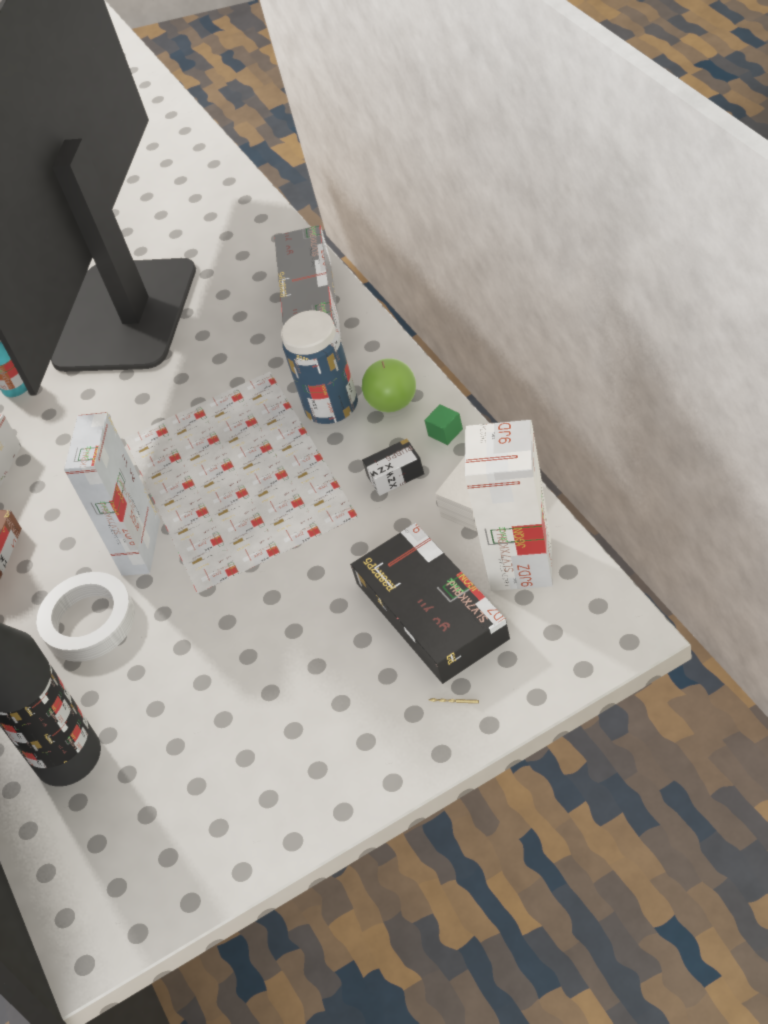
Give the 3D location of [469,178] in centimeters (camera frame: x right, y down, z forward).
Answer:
(13.4, -52.3, 225.5)

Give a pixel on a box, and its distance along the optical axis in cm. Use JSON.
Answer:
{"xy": [112, 493], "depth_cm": 161.3}

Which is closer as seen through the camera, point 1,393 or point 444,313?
point 1,393

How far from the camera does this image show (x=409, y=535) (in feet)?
5.320

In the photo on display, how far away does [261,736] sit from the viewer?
1535 mm

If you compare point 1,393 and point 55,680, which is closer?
point 55,680

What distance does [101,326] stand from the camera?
201.1 cm

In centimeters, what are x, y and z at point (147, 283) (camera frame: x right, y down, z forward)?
(-33.8, -32.6, 205.2)

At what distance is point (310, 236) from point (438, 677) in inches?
28.27

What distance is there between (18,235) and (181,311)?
329 millimetres

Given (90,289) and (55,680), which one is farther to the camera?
(90,289)

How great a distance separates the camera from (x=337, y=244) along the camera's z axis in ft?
10.469

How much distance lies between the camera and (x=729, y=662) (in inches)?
89.95

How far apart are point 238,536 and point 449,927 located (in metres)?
0.765

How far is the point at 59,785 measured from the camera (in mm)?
1541

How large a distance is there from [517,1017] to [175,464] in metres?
0.919

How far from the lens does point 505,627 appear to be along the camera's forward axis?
1.533 metres

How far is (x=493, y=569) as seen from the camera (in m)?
1.568
